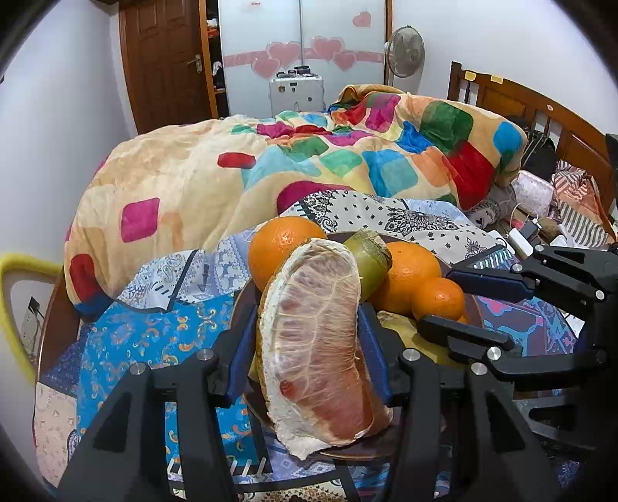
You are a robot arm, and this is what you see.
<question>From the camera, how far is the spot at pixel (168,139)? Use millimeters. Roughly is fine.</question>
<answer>Around 541 millimetres</answer>
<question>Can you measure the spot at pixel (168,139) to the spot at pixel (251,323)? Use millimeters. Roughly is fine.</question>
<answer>Around 678 millimetres</answer>
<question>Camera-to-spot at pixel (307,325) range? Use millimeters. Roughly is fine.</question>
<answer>Around 105 millimetres</answer>
